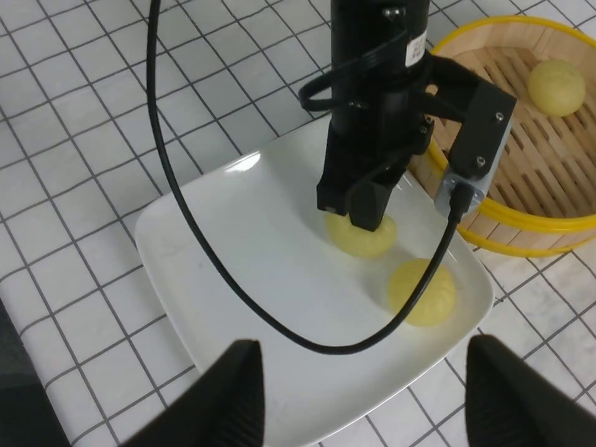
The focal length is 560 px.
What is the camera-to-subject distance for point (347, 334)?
0.46m

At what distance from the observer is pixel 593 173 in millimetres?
508

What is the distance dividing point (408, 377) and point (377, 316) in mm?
57

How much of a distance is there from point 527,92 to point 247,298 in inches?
13.49

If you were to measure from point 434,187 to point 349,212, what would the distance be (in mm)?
111

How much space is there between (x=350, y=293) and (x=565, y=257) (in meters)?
0.20

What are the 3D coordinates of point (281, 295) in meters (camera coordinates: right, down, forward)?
(-0.014, 0.061, 0.474)

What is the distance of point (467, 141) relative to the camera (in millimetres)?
339

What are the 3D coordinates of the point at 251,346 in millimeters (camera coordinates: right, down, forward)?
(-9, 25, 113)

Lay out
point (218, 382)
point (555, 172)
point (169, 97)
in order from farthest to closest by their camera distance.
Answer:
point (169, 97), point (555, 172), point (218, 382)

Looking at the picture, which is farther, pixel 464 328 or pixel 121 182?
pixel 121 182

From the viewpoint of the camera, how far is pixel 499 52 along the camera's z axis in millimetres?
563

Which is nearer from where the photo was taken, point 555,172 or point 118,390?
point 118,390

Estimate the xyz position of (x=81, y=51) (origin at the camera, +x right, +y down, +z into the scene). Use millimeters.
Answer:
(-219, -175, 597)

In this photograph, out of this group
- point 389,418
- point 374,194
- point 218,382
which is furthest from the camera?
point 389,418

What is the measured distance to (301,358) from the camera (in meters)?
0.45

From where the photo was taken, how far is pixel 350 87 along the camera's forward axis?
1.102 ft

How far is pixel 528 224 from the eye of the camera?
44.6cm

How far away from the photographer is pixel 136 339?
460 millimetres

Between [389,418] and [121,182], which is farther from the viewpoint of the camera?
[121,182]

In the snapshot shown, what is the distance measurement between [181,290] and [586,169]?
382 mm

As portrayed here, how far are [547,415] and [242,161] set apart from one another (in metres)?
0.45

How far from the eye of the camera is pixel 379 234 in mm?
458
